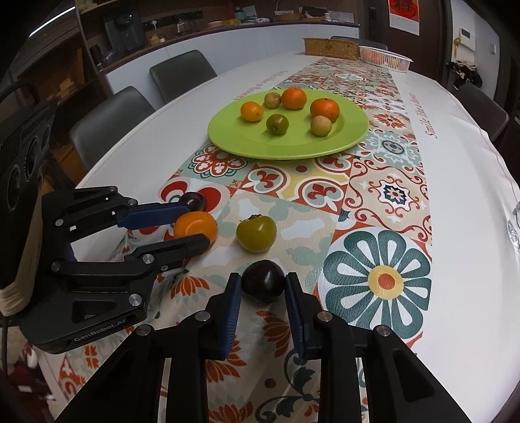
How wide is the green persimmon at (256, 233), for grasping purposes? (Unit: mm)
29 millimeters, roughly.

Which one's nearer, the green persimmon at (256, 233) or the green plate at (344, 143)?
It's the green persimmon.

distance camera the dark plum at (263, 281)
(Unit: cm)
About 11.3 centimeters.

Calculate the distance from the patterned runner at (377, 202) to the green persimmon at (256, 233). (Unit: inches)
Looks like 4.5 inches.

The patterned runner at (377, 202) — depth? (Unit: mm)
Approximately 162 millimeters.

